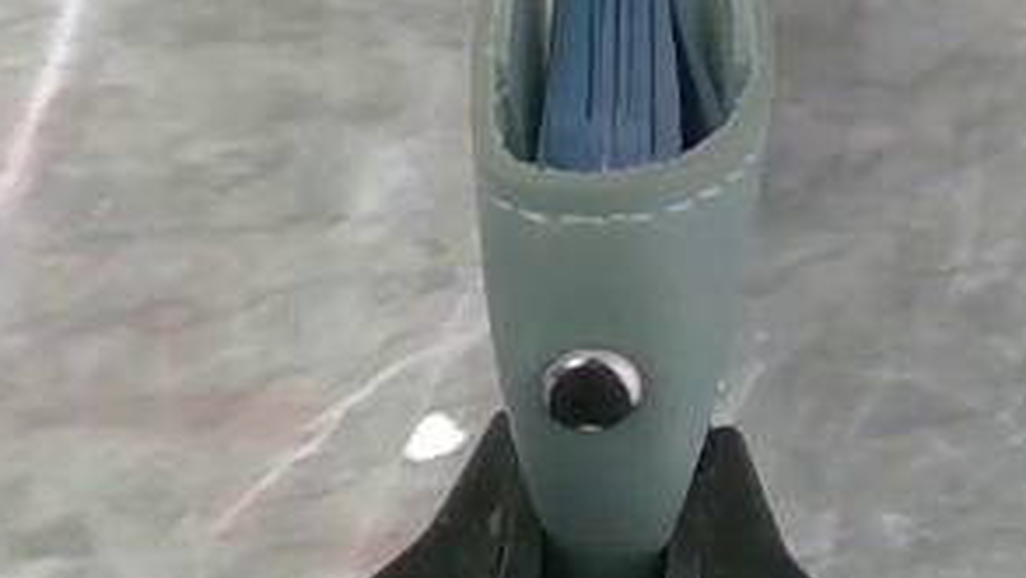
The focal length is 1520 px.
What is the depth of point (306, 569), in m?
0.271
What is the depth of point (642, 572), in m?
0.106
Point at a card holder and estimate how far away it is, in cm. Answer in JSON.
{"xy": [579, 229], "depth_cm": 9.8}
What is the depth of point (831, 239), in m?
0.264
